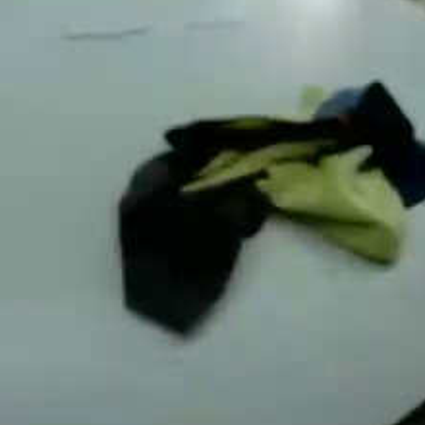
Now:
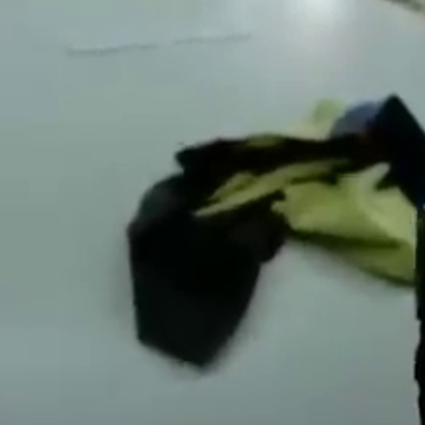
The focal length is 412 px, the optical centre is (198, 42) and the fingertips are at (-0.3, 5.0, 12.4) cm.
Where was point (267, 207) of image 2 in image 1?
[251, 185]
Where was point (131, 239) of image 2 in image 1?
[121, 213]
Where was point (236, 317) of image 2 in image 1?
[220, 290]
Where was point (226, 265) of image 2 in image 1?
[213, 239]
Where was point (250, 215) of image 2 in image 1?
[233, 192]
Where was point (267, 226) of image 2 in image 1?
[248, 204]
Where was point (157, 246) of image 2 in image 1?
[145, 219]
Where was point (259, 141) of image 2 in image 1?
[246, 122]
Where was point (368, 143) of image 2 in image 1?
[348, 127]
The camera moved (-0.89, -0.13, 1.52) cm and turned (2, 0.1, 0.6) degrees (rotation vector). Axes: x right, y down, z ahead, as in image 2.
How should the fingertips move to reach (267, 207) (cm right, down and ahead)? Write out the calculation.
In image 1: (251, 185)
Lens distortion: too large to triangulate
Depth ≈ 29.7 cm
Right of the camera ≈ 5.4 cm
Down from the camera ≈ 12.8 cm
From the fingertips = (right, down, depth) - fingertips = (5.4, 12.8, 29.7) - (-0.3, 5.0, 12.4) = (5.7, 7.8, 17.3) cm
Is that point where the fingertips would close? no
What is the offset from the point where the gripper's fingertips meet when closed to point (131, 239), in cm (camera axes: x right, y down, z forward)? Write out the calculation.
In image 1: (121, 213)
Lens distortion: too large to triangulate
Depth ≈ 24.5 cm
Right of the camera ≈ -4.4 cm
Down from the camera ≈ 12.9 cm
From the fingertips = (right, down, depth) - fingertips = (-4.4, 12.9, 24.5) - (-0.3, 5.0, 12.4) = (-4.1, 7.9, 12.1) cm
Is that point where the fingertips would close? no
